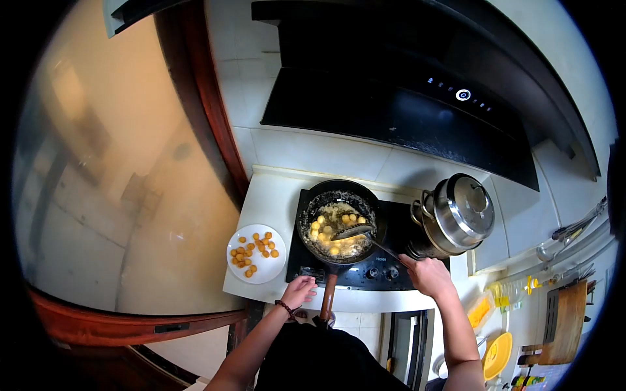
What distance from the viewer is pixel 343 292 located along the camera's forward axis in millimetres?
724

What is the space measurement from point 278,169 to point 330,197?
1.004 ft

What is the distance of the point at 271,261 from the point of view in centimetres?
75.2

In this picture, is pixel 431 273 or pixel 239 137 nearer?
pixel 431 273

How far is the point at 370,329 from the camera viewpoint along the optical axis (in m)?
1.26

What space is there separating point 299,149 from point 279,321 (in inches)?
25.34

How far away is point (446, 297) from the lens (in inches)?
12.43

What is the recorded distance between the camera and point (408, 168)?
0.83 meters

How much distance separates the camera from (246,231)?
81.2 cm

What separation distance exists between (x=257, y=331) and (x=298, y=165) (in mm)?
724

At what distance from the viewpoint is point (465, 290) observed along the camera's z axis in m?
0.72

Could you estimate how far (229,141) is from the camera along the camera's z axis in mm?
753

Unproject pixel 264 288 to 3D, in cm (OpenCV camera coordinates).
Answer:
(-20.5, 37.0, 68.3)

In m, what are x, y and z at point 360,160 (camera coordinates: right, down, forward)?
(0.182, -0.129, 0.829)

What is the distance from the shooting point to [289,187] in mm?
912

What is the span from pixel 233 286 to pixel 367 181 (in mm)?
754

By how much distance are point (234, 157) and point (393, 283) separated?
889 mm

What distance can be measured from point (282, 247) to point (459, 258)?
0.88 metres

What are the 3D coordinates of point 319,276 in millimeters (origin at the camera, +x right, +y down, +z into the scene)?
(6, 338, 739)
